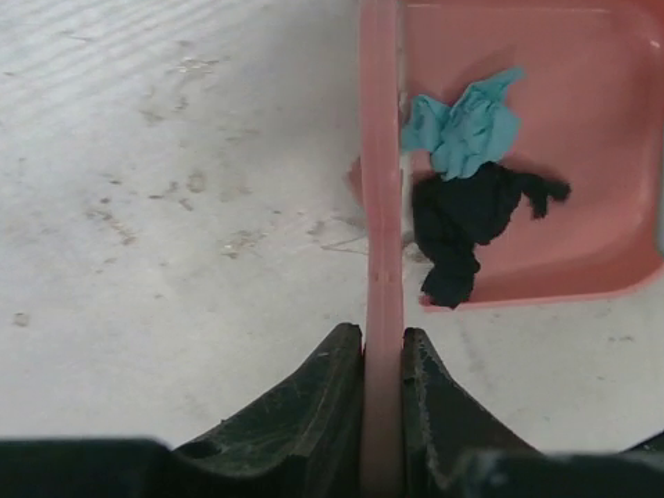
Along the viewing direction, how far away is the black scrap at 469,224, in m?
That's 0.267 metres.
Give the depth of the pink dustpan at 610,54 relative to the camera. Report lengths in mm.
The pink dustpan at 610,54 sits about 254 millimetres away.
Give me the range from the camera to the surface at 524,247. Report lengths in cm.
It's roughly 28.7 centimetres from the lens.
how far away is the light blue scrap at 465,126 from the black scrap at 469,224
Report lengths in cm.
Around 4.3 centimetres.
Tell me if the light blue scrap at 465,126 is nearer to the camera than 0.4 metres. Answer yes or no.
yes
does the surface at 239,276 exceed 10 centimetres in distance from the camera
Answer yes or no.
yes
